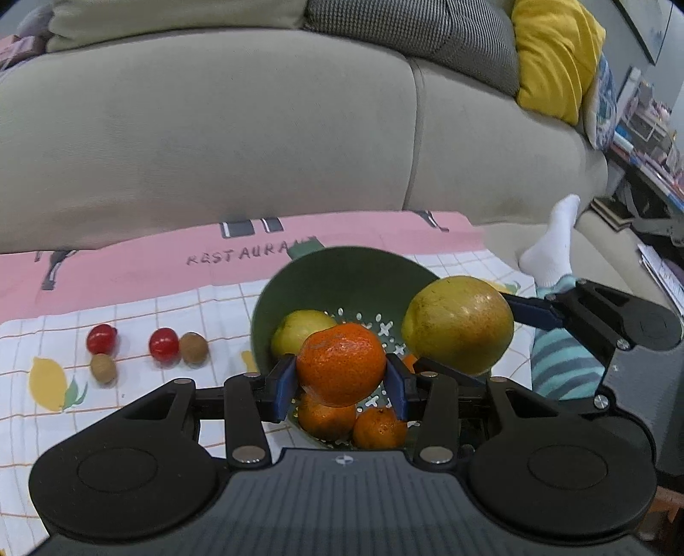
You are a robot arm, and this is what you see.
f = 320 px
(1) To bring the tangerine at x=340, y=362 to the yellow fruit at x=457, y=323, is the motion to the right or to the left in the image?
A. right B. left
Solution: A.
(2) Does the tangerine at x=340, y=362 have a width below 2 cm?
A. No B. Yes
Solution: A.
